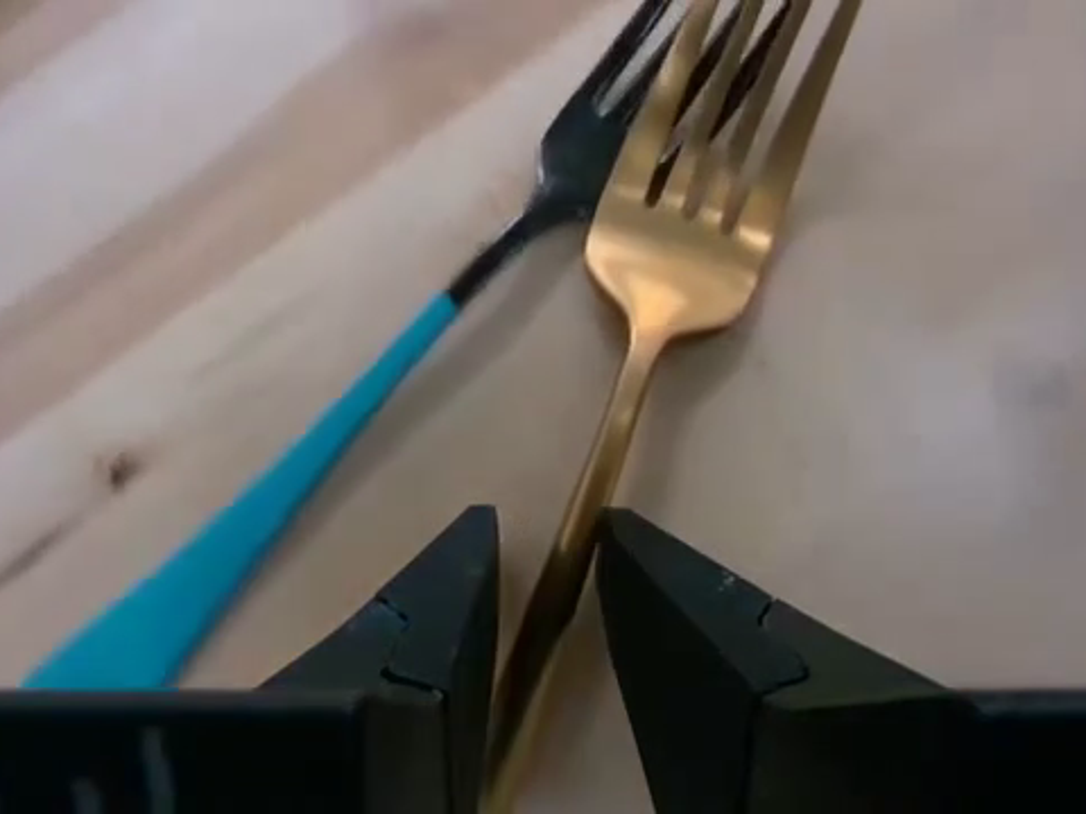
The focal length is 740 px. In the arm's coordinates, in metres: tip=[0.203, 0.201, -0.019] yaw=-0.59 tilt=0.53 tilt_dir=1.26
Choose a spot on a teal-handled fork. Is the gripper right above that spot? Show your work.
Teal-handled fork: at (356, 430)
Going straight down, the gripper lands at: (559, 540)
Gap right in the image ≈ -0.029 m
Gap up in the image ≈ 0.016 m
Image right, in the arm's axes = (cos(yaw), sin(yaw)) = (cos(-0.59), sin(-0.59)) = (0.831, -0.556)
Image up, in the arm's axes = (-sin(yaw), cos(yaw)) = (0.556, 0.831)
Move = gap right · image right + gap up · image up = -0.029 · (0.831, -0.556) + 0.016 · (0.556, 0.831) = (-0.015, 0.029) m
Goal = tip + move = (0.203, 0.201) + (-0.015, 0.029) = (0.188, 0.230) m
Length of the move = √((-0.015)² + 0.029²) = 0.033 m
Lined up (within 0.02 m)? 0.033 ≥ 0.02, so no
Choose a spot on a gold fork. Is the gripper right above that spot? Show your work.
Gold fork: at (679, 272)
Going straight down, the gripper lands at: (559, 540)
Gap right in the image ≈ 0.019 m
Gap up in the image ≈ 0.037 m
Image right, in the arm's axes = (cos(yaw), sin(yaw)) = (cos(-0.59), sin(-0.59)) = (0.831, -0.556)
Image up, in the arm's axes = (-sin(yaw), cos(yaw)) = (0.556, 0.831)
Move = gap right · image right + gap up · image up = 0.019 · (0.831, -0.556) + 0.037 · (0.556, 0.831) = (0.036, 0.020) m
Goal = tip + move = (0.203, 0.201) + (0.036, 0.020) = (0.239, 0.221) m
Length of the move = √(0.036² + 0.020²) = 0.041 m
Lined up (within 0.02 m)? 0.041 ≥ 0.02, so no
